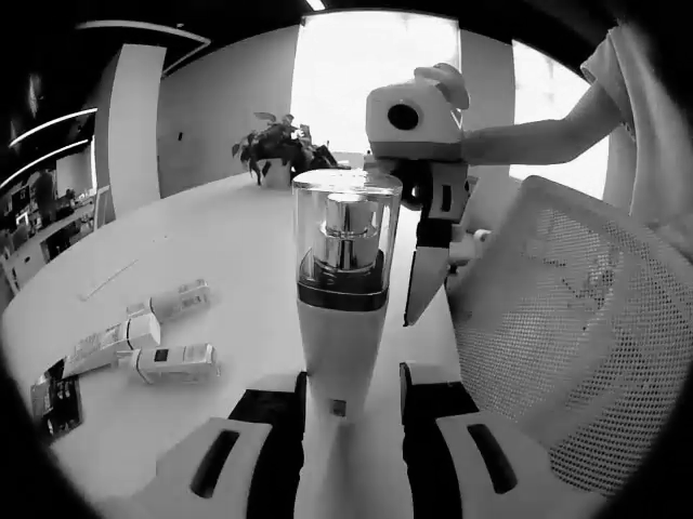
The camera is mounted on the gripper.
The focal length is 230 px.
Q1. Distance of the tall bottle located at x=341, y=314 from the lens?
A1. 3.4 inches

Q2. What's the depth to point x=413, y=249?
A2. 16.7 inches

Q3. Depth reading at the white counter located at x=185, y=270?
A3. 12.1 inches

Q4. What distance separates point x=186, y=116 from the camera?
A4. 79.2 inches

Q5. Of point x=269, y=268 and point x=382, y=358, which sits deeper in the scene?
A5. point x=269, y=268

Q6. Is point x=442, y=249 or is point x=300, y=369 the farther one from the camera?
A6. point x=300, y=369

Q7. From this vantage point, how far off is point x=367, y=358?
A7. 4.0 inches

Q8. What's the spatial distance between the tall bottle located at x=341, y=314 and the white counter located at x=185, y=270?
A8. 13.7 inches

